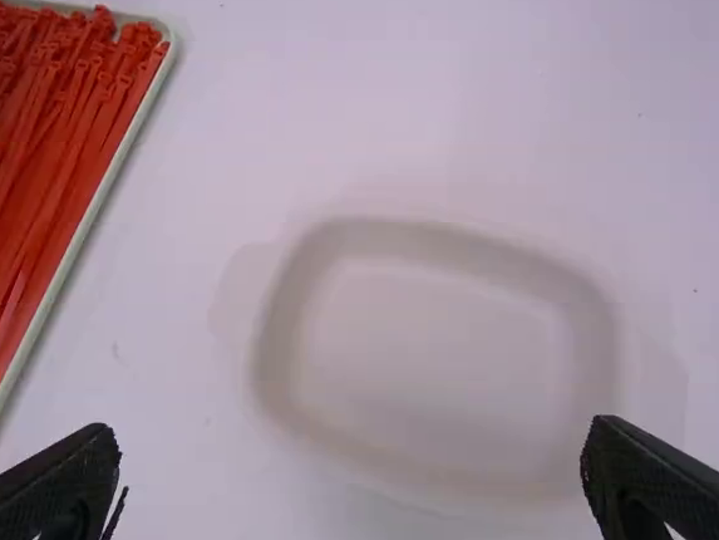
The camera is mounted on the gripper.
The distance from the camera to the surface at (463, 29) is 37.7 cm.
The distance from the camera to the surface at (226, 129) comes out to 35.4 cm.
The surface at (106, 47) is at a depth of 37.1 cm.
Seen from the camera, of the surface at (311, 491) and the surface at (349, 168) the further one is the surface at (349, 168).
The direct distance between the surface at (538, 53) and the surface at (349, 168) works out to 16.9 cm.
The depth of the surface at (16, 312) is 30.1 cm.
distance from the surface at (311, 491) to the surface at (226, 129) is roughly 24.9 cm
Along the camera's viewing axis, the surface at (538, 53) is 36.4 cm out.
